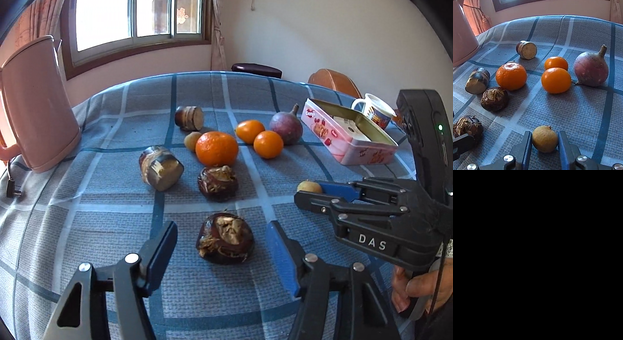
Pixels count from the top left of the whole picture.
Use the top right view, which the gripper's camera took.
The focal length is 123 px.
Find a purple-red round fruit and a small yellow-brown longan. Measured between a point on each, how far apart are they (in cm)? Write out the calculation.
Purple-red round fruit: at (591, 71), depth ~ 14.6 cm
Small yellow-brown longan: at (545, 139), depth ~ 10.8 cm
Difference across the image ~ 9.3 cm
Depth difference = 14.6 - 10.8 = 3.8 cm
Total distance = sqrt(difference across the image**2 + depth difference**2) = sqrt(9.3**2 + 3.8**2) = 10.0 cm
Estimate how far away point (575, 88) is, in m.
0.17
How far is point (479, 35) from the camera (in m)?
0.44
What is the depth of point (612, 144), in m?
0.11
